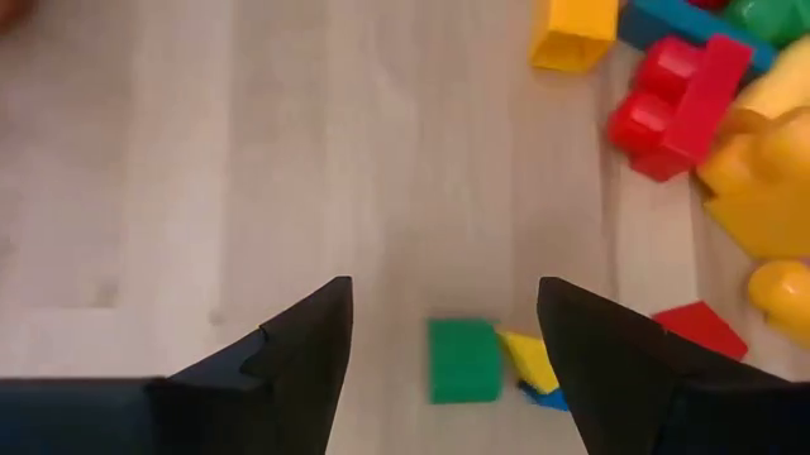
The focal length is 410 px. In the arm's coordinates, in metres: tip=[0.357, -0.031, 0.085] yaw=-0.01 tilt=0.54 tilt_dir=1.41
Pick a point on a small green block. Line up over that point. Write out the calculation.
Small green block: at (462, 339)
Spot straight below the gripper: (415, 304)
Offset right in the picture ≈ 0.020 m
Offset up in the picture ≈ -0.015 m
Picture right, in the arm's axes = (cos(yaw), sin(yaw)) = (cos(-0.01), sin(-0.01)) = (1.000, -0.010)
Picture up, in the arm's axes = (-sin(yaw), cos(yaw)) = (0.010, 1.000)
Move = offset right × picture right + offset up × picture up = 0.020 × (1.000, -0.010) + (-0.015) × (0.010, 1.000) = (0.020, -0.015) m
New position = tip + move = (0.357, -0.031) + (0.020, -0.015) = (0.377, -0.046) m
Distance to move = √(0.020² + (-0.015)²) = 0.025 m
Lined up before the move (within 0.02 m)? 0.025 ≥ 0.02, so no
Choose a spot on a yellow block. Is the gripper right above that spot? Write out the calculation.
Yellow block: at (527, 348)
Spot straight below the gripper: (415, 304)
Offset right in the picture ≈ 0.048 m
Offset up in the picture ≈ -0.019 m
Picture right, in the arm's axes = (cos(yaw), sin(yaw)) = (cos(-0.01), sin(-0.01)) = (1.000, -0.010)
Picture up, in the arm's axes = (-sin(yaw), cos(yaw)) = (0.010, 1.000)
Move = offset right × picture right + offset up × picture up = 0.048 × (1.000, -0.010) + (-0.019) × (0.010, 1.000) = (0.048, -0.019) m
New position = tip + move = (0.357, -0.031) + (0.048, -0.019) = (0.405, -0.050) m
Distance to move = √(0.048² + (-0.019)²) = 0.052 m
Lined up (within 0.02 m)? 0.052 ≥ 0.02, so no
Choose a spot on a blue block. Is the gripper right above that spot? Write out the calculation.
Blue block: at (653, 19)
Spot straight below the gripper: (415, 304)
Offset right in the picture ≈ 0.115 m
Offset up in the picture ≈ 0.137 m
Picture right, in the arm's axes = (cos(yaw), sin(yaw)) = (cos(-0.01), sin(-0.01)) = (1.000, -0.010)
Picture up, in the arm's axes = (-sin(yaw), cos(yaw)) = (0.010, 1.000)
Move = offset right × picture right + offset up × picture up = 0.115 × (1.000, -0.010) + 0.137 × (0.010, 1.000) = (0.116, 0.136) m
New position = tip + move = (0.357, -0.031) + (0.116, 0.136) = (0.473, 0.105) m
Distance to move = √(0.116² + 0.136²) = 0.179 m
Lined up (within 0.02 m)? 0.179 ≥ 0.02, so no
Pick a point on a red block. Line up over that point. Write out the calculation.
Red block: at (690, 321)
Spot straight below the gripper: (415, 304)
Offset right in the picture ≈ 0.135 m
Offset up in the picture ≈ -0.009 m
Picture right, in the arm's axes = (cos(yaw), sin(yaw)) = (cos(-0.01), sin(-0.01)) = (1.000, -0.010)
Picture up, in the arm's axes = (-sin(yaw), cos(yaw)) = (0.010, 1.000)
Move = offset right × picture right + offset up × picture up = 0.135 × (1.000, -0.010) + (-0.009) × (0.010, 1.000) = (0.135, -0.010) m
New position = tip + move = (0.357, -0.031) + (0.135, -0.010) = (0.492, -0.041) m
Distance to move = √(0.135² + (-0.010)²) = 0.135 m
Lined up before the move (within 0.02 m)? 0.135 ≥ 0.02, so no
